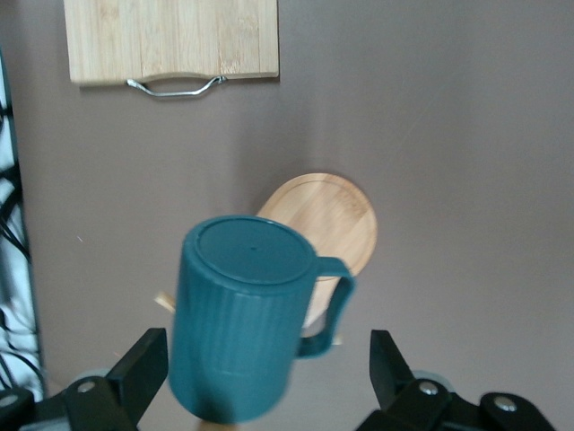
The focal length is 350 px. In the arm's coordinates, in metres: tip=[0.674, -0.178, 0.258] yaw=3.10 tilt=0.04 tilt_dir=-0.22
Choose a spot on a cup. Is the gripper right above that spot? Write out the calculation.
Cup: pixel (244, 314)
Going straight down, the gripper lands at: (270, 340)
Offset right in the image ≈ -0.011 m
Offset up in the image ≈ 0.017 m
Image right, in the arm's axes = (cos(yaw), sin(yaw)) = (cos(3.10), sin(3.10)) = (-0.999, 0.042)
Image up, in the arm's axes = (-sin(yaw), cos(yaw)) = (-0.042, -0.999)
Move = offset right * image right + offset up * image up = -0.011 * (-0.999, 0.042) + 0.017 * (-0.042, -0.999) = (0.010, -0.017) m
Target = tip + move = (0.674, -0.178) + (0.010, -0.017) = (0.684, -0.195) m
Length of the move = sqrt(0.010^2 + (-0.017)^2) = 0.01972 m
Lined up (within 0.02 m)? 0.01972 < 0.02, so yes
